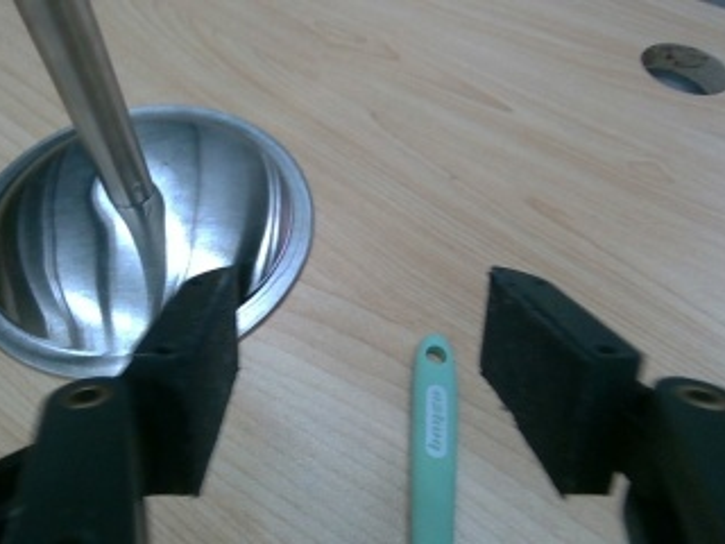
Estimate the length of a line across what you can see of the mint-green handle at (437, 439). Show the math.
Physical size ≈ 1.4 cm
Endpoints: (413, 439), (456, 439)
Size in pixels = 456 − 413 = 43 px
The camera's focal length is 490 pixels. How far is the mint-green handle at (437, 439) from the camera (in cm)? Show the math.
Distance = focal length × physical size ÷ size in pixels = 490 × 1.4 ÷ 43 = 16.0 cm
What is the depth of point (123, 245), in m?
0.205
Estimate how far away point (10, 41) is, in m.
0.286
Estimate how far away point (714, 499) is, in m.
0.049
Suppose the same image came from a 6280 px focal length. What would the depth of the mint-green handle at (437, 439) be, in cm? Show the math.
Distance = focal length × physical size ÷ size in pixels = 6280 × 1.4 ÷ 43 = 204.5 cm
